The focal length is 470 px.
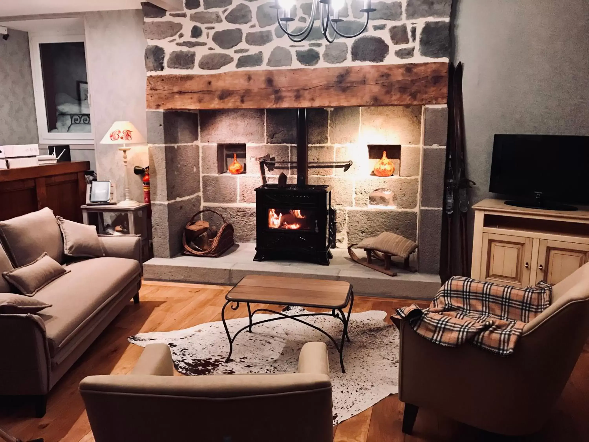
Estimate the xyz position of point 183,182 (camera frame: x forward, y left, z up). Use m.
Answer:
(4.68, 1.11, 0.38)

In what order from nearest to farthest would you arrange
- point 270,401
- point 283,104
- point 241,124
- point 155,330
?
point 270,401, point 155,330, point 283,104, point 241,124

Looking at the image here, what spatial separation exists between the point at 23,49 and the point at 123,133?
1845 millimetres

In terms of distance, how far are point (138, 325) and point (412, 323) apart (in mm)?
2194

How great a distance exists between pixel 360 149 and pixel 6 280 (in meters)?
3.11

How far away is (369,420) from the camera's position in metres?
2.35

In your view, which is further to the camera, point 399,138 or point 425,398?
point 399,138

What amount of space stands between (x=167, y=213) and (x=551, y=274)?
3.27 m

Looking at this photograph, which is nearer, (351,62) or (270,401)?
(270,401)

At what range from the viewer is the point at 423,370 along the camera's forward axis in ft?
6.88

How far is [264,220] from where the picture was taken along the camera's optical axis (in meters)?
4.37

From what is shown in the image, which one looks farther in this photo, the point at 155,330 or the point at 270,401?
the point at 155,330

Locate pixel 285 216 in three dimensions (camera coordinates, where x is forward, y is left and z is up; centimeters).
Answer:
(437, 8, 4)

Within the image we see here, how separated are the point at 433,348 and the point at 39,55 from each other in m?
5.18

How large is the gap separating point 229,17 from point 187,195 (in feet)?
5.67

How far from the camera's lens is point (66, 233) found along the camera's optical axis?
3.54 meters

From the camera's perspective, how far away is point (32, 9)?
4.52 m

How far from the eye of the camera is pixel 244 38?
4.07 metres

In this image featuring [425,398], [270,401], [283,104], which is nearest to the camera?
[270,401]

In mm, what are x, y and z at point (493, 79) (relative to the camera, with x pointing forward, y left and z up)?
(3973, -1677, 1195)

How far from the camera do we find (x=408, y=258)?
4160 mm

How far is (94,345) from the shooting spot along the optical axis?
3148mm

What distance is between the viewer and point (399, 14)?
3.76 meters
